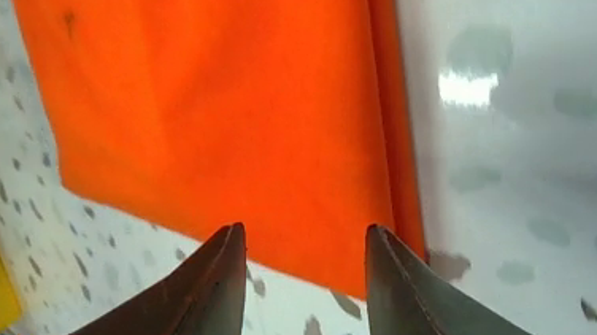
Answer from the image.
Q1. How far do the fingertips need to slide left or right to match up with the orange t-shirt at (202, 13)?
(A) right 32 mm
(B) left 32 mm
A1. (B) left 32 mm

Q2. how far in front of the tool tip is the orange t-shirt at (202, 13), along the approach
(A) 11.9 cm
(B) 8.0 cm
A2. (B) 8.0 cm

